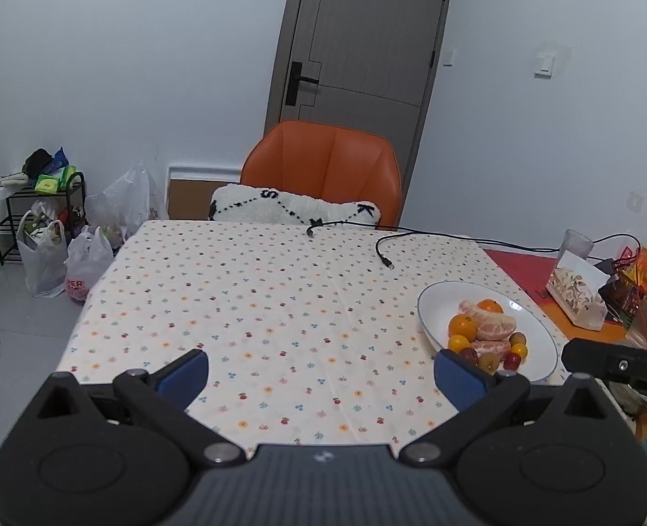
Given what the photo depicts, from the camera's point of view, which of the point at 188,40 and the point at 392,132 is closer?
the point at 188,40

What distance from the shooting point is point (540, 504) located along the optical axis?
0.124 feet

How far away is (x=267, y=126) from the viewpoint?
1.671 metres

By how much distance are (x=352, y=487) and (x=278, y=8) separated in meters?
1.875

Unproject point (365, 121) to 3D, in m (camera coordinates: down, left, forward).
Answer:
(-0.777, -0.231, 1.770)

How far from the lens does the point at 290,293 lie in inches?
18.01

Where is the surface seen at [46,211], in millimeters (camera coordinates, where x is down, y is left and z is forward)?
(-278, 1433, 1334)

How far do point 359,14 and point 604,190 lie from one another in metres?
1.439

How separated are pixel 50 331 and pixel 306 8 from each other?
1.979 metres

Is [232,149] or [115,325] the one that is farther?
[232,149]

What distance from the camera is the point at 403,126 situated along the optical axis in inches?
71.84

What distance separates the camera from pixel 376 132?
1.812m

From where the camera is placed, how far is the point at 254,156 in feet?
3.185

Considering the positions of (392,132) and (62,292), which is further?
(392,132)

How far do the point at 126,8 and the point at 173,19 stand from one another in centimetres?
27.8

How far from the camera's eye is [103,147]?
4.882 feet

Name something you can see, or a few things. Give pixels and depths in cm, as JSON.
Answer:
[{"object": "dotted tablecloth", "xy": [280, 295], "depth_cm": 45.0}]

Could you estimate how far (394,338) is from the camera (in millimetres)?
409
